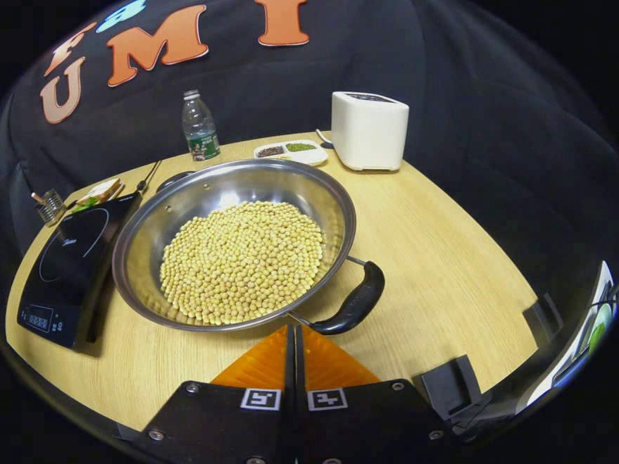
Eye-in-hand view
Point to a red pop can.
can't see any red pop can
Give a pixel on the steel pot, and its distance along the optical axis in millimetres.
(x=151, y=215), 234 mm
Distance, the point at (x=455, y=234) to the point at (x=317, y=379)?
295 mm
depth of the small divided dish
470 mm
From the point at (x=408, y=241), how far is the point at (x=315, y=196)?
135 mm
